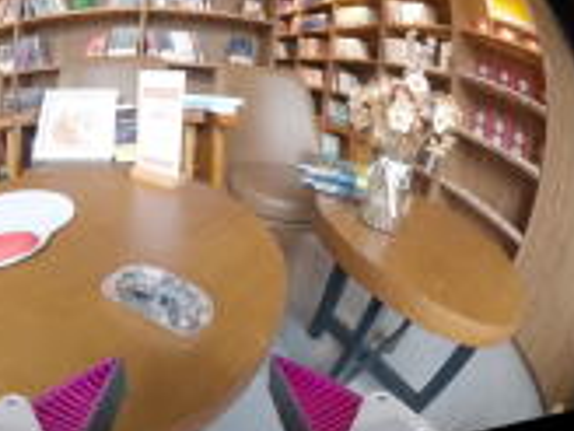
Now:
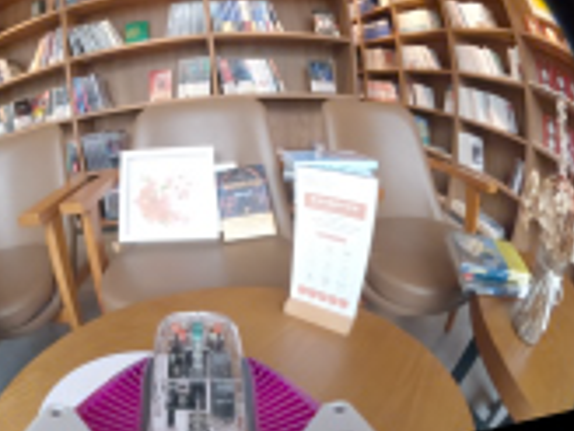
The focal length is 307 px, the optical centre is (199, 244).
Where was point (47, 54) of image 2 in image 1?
[2, 15]
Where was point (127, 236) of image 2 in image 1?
[40, 154]
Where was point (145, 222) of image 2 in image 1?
[55, 145]
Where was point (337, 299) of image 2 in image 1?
[165, 162]
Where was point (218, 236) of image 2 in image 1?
[111, 158]
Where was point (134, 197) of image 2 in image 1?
[50, 126]
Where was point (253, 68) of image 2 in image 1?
[177, 39]
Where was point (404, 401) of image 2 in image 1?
[206, 222]
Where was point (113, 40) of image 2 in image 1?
[61, 7]
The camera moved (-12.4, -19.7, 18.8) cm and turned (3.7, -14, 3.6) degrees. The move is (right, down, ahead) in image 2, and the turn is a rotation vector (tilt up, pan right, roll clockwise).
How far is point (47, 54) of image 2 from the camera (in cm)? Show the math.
Same point in image 1: (2, 15)
Lens distortion: too large to triangulate
Estimated depth ≈ 150.9 cm
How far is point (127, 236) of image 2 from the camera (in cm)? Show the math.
Same point in image 1: (40, 154)
Lens distortion: too large to triangulate
Estimated depth ≈ 91.3 cm
